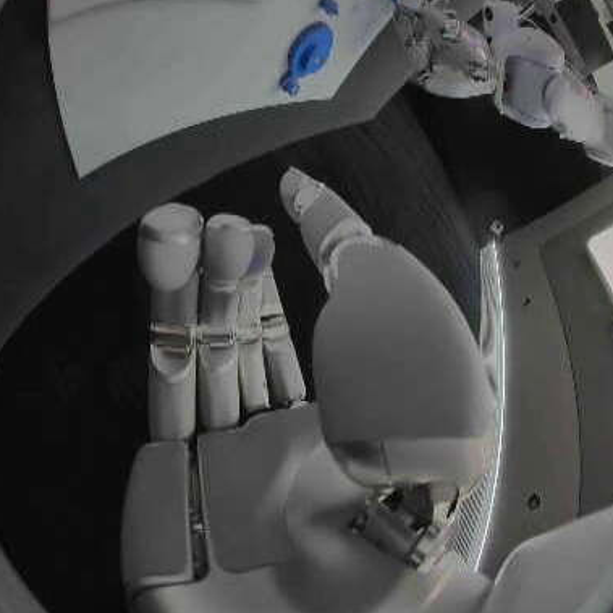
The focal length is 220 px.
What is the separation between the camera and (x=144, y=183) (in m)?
0.182

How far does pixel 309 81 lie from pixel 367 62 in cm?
15.8

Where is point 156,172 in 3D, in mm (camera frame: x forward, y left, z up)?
(184, 165, 113)

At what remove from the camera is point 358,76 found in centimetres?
31.7

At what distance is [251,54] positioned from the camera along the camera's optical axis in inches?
5.54

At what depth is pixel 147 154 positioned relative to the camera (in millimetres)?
156

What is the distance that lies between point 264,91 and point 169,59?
0.433ft

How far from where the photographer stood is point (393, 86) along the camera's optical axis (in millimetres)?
475

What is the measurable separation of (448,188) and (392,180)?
1.225 m

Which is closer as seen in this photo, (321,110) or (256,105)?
(256,105)

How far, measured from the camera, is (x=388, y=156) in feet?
4.124

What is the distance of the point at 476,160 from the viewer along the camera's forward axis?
1677 millimetres

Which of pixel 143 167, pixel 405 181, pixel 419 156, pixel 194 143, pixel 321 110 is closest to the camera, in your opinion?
pixel 143 167

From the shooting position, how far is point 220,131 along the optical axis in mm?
216

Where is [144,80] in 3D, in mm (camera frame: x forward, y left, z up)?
(92, 115, 124)

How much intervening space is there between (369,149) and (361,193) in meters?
0.350

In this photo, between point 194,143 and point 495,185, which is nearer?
point 194,143

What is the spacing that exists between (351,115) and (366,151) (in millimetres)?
745

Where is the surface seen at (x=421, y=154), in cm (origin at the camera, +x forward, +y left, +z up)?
(163.5, -106.7, 110.0)

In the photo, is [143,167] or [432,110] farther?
[432,110]

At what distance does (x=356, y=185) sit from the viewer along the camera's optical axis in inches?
39.37

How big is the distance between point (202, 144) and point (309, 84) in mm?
168

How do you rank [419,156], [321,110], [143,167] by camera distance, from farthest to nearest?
[419,156] → [321,110] → [143,167]
